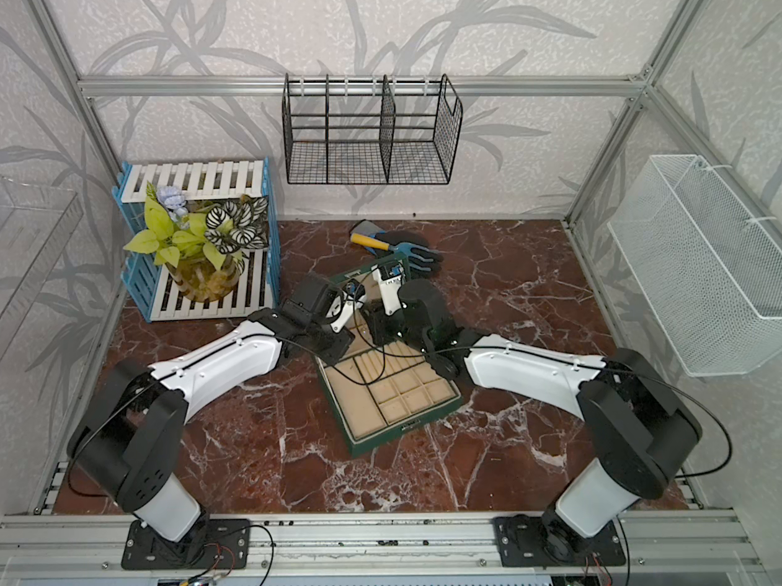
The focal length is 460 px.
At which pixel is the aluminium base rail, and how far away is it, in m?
(301, 570), 0.734 m
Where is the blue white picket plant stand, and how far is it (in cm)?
(151, 285), 105.8 cm
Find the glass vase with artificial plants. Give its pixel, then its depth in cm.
(202, 246), 85.1 cm
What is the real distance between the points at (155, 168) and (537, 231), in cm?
95.5
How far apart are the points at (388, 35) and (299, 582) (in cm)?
98.4
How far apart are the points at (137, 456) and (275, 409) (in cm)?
47.3
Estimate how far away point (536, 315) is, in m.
1.041
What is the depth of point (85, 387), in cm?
96.7
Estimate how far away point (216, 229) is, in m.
0.850
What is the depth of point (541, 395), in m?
0.557
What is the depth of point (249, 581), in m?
0.714
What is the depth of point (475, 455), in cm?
84.7
